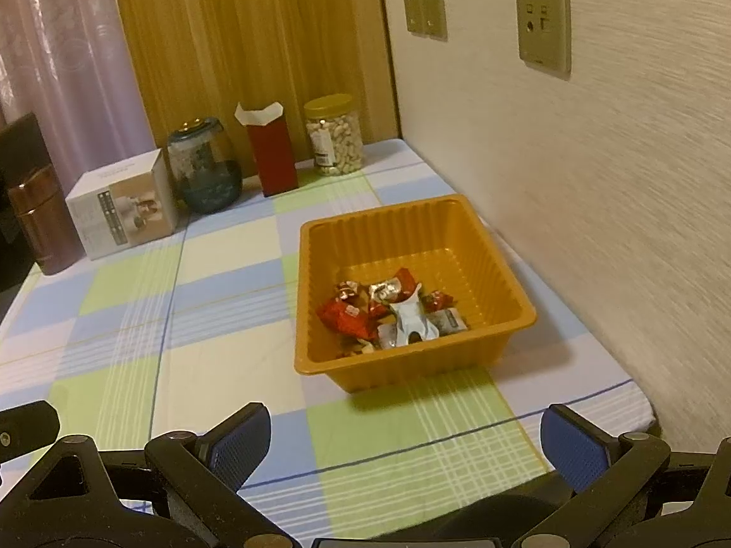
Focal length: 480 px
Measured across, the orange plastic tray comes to 21.1cm.
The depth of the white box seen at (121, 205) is 71.4cm.
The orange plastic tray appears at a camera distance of 61.0cm.
